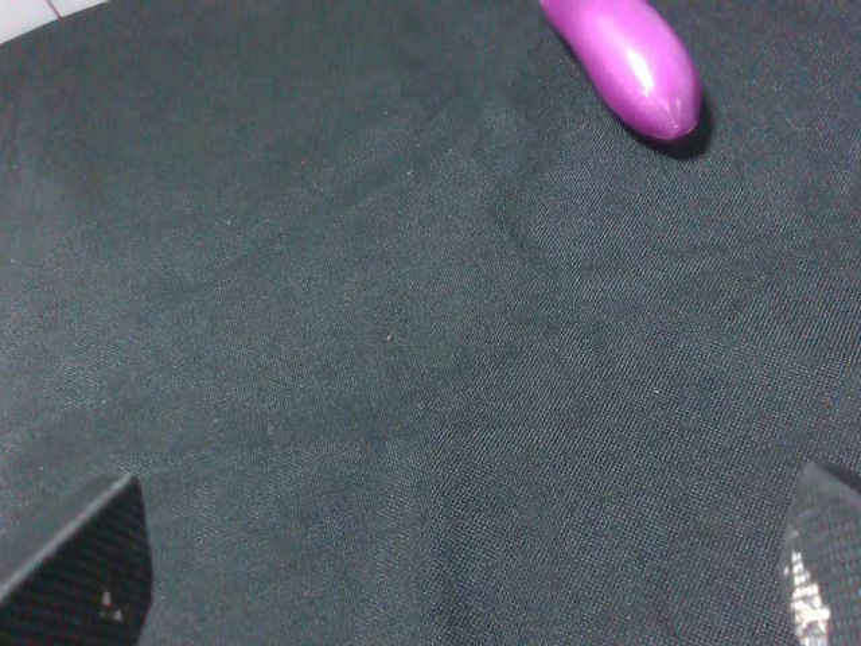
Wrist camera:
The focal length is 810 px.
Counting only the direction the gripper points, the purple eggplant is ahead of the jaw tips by 35.6 centimetres.
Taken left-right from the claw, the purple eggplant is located 9.9 centimetres right.
